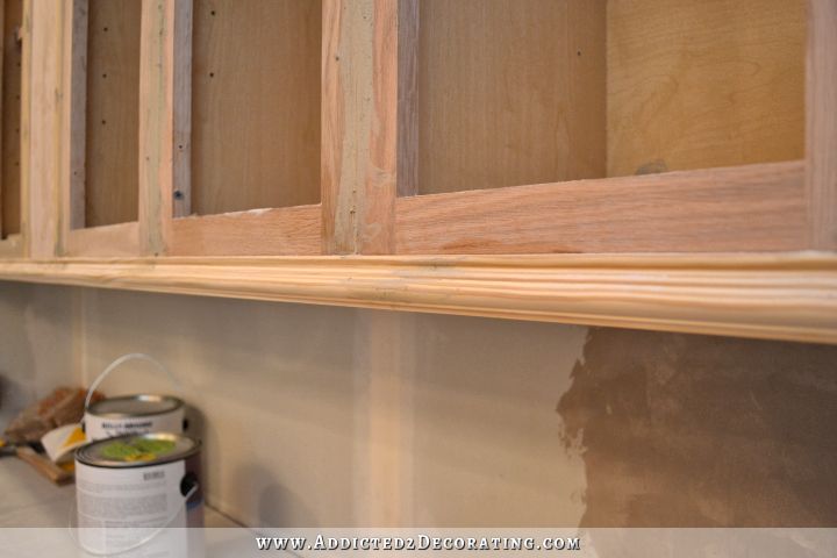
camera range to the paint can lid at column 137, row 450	1.20 meters
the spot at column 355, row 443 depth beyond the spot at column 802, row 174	0.56 meters
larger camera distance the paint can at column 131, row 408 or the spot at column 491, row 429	the paint can at column 131, row 408
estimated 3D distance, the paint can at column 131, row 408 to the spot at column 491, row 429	0.67 meters
